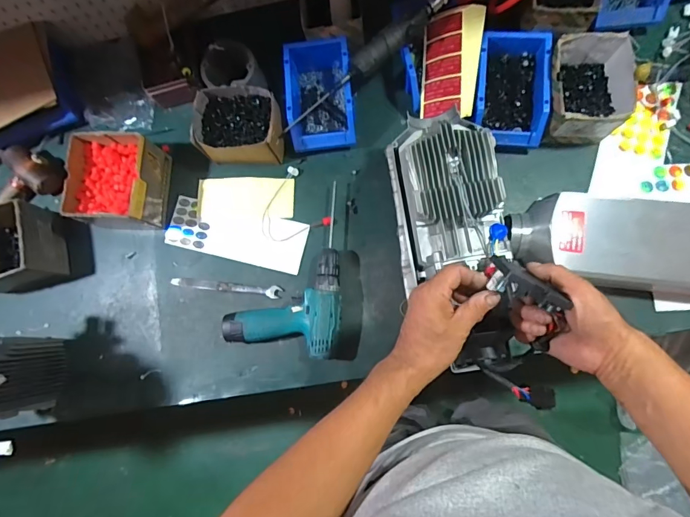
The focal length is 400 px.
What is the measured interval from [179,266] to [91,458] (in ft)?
3.49

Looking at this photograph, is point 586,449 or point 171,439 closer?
point 586,449

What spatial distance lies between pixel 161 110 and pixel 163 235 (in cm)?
25.1

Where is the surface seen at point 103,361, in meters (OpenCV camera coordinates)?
(-0.448, 0.191, 0.749)

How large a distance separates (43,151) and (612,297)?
1.10 metres

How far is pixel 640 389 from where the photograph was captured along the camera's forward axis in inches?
15.35

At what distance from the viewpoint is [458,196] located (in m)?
0.54

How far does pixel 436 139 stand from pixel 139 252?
0.58 meters

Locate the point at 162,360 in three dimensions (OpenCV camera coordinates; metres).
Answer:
(-0.333, 0.187, 0.736)

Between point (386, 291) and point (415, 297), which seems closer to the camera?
point (415, 297)

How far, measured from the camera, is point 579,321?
16.80 inches

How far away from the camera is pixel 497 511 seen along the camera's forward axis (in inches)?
11.11

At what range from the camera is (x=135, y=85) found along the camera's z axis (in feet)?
2.68

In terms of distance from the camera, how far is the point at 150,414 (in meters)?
1.37

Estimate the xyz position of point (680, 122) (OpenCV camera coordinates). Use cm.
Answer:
(58.3, -23.6, 70.1)

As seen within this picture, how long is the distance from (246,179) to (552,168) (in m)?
0.56

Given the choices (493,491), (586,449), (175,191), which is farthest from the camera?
(586,449)

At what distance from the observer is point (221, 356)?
72.6 centimetres

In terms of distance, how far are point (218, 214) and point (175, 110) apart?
0.24 m

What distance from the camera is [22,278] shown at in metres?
0.74

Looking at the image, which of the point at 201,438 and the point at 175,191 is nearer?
the point at 175,191

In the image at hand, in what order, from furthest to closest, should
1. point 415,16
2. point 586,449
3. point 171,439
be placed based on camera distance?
point 171,439, point 586,449, point 415,16

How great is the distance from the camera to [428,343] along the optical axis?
0.42 m
